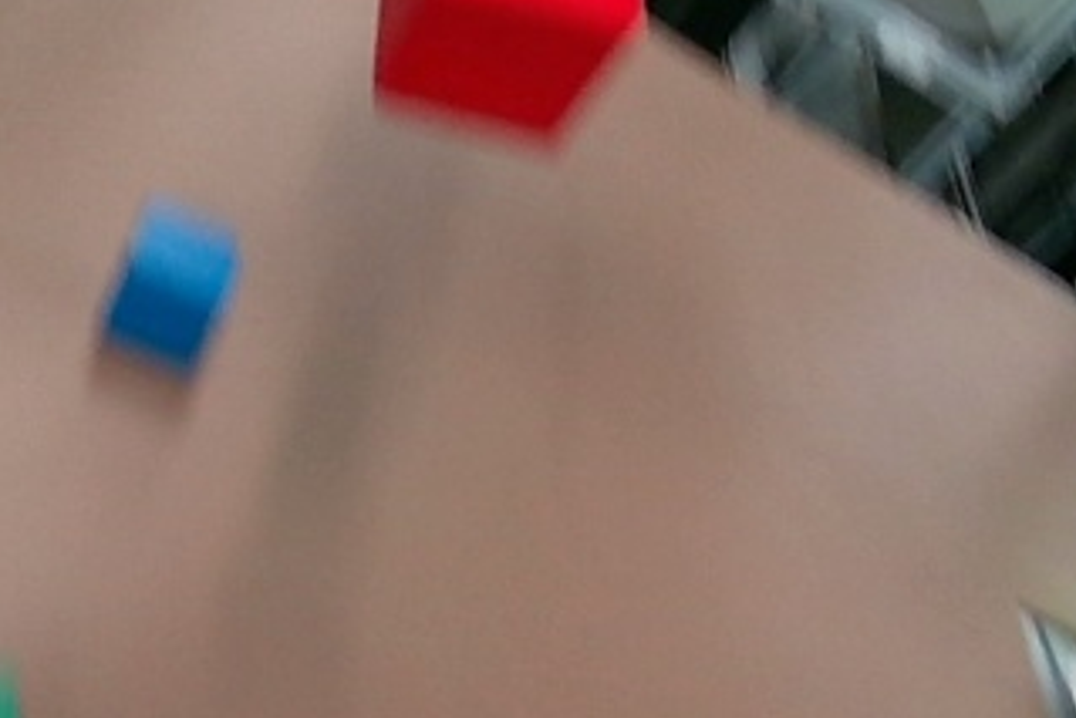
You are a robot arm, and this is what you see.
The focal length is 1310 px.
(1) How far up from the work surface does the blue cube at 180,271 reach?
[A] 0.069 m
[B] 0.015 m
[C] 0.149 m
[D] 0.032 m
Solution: A
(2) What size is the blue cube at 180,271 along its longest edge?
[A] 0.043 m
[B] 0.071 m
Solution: B
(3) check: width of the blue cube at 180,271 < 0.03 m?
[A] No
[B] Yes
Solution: A
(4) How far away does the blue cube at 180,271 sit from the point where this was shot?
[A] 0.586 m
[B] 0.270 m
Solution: A
